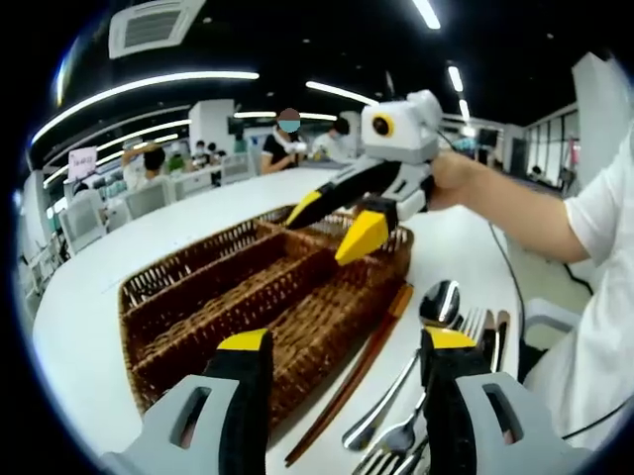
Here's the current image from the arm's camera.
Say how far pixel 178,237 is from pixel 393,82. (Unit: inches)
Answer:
69.5
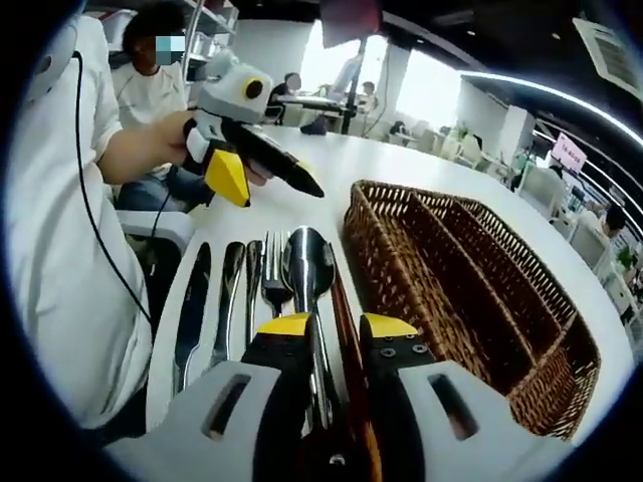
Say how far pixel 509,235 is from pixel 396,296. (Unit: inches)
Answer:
10.1
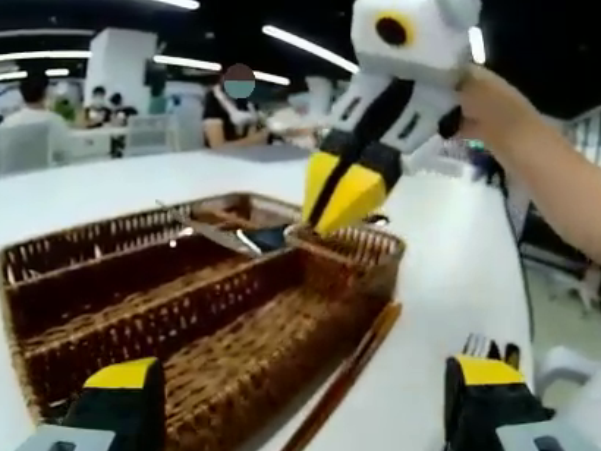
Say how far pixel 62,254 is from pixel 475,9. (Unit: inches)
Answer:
16.0
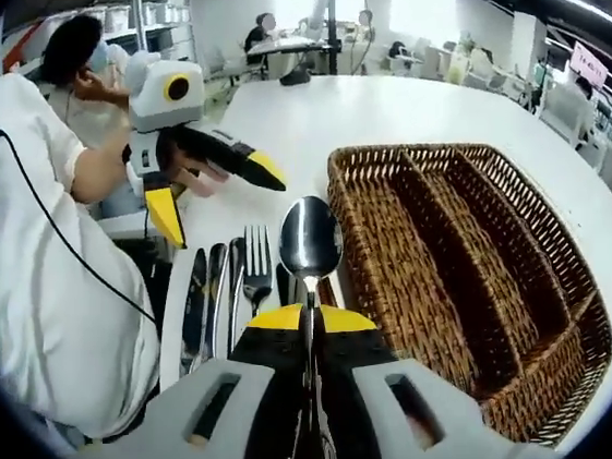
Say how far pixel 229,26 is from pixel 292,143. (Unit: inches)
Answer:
139.1
